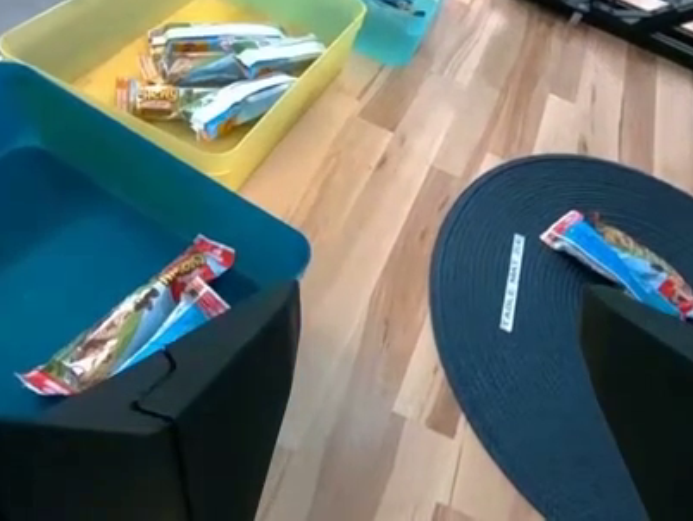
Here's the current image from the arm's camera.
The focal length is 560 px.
Prompt: Given the gripper's current pointing direction, how far ahead of the fingertips is the half-hidden Chewy bar @ <593, 242>?
Response: Roughly 0.340 m.

Prompt: In which direction and by how much should the end effector translate sideways to align with the half-hidden Chewy bar @ <593, 242>?
Response: I'd say 0.152 m to the right.

